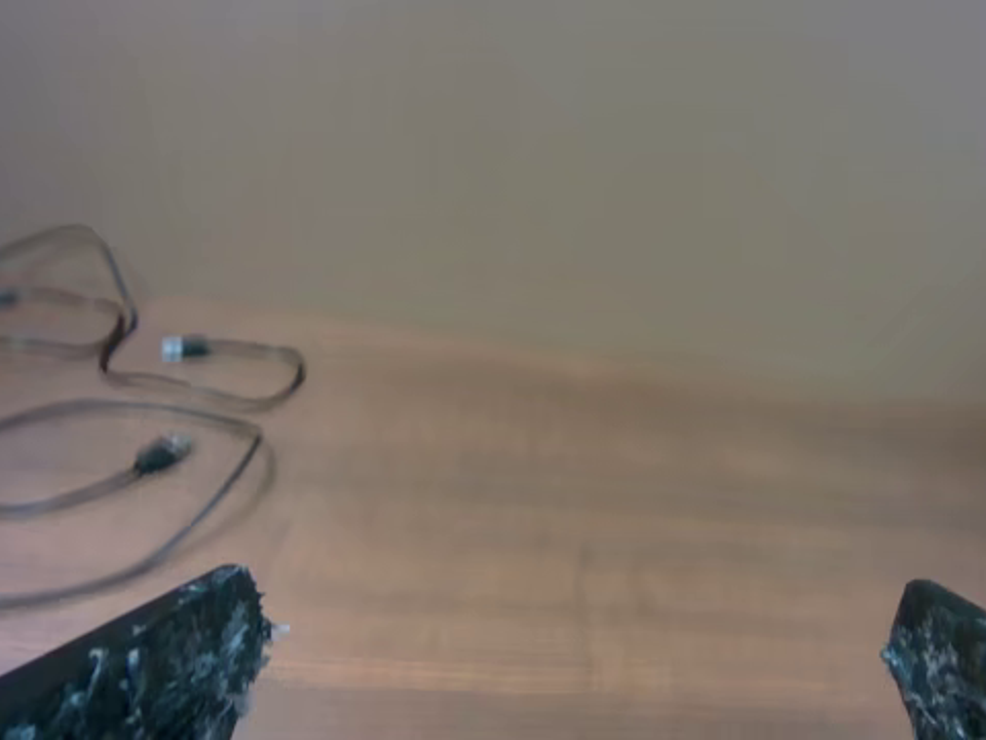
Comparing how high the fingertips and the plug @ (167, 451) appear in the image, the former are lower.
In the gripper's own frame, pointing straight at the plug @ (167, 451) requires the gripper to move down.
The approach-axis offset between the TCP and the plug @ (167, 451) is 26.4 centimeters.
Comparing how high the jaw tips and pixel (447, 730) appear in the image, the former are higher.
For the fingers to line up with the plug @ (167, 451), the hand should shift 25.2 centimeters to the left.
